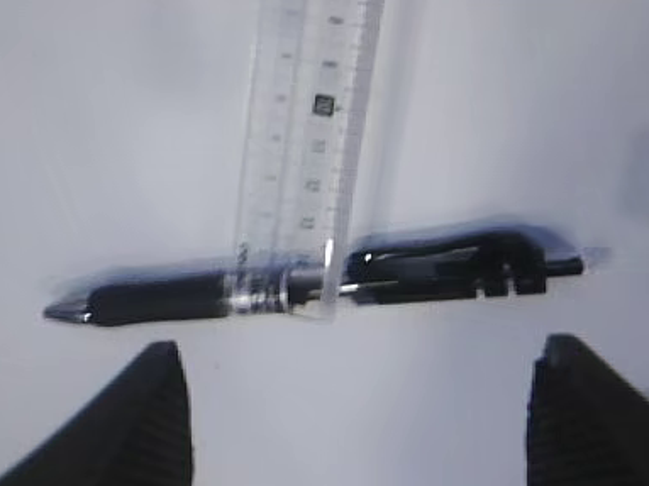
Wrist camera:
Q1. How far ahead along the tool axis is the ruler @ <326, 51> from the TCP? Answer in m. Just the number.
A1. 0.101

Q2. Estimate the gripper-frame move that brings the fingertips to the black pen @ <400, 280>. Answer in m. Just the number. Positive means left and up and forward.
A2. (-0.013, -0.034, +0.080)

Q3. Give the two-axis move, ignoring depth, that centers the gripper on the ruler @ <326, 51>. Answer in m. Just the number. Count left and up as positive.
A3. (+0.005, +0.019)

